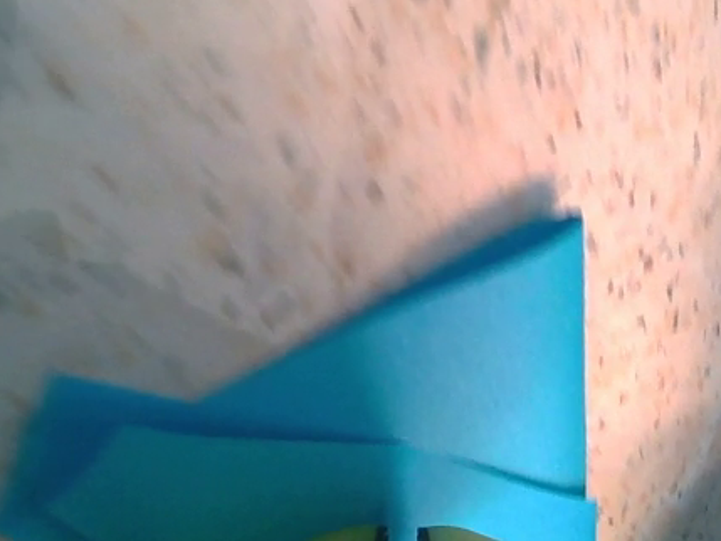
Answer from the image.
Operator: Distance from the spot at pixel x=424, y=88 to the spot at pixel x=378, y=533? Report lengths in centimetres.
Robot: The distance is about 5.6 centimetres.
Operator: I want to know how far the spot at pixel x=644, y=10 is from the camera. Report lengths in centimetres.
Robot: Close to 9.8 centimetres.
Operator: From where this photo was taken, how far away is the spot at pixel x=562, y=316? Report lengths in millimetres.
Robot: It's roughly 101 millimetres from the lens.
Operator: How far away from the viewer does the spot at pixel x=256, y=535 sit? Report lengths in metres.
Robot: The camera is 0.077 metres from the spot at pixel x=256, y=535.
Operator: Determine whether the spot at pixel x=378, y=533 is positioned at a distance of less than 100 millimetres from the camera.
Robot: yes
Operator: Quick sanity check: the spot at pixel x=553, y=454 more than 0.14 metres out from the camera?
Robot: no
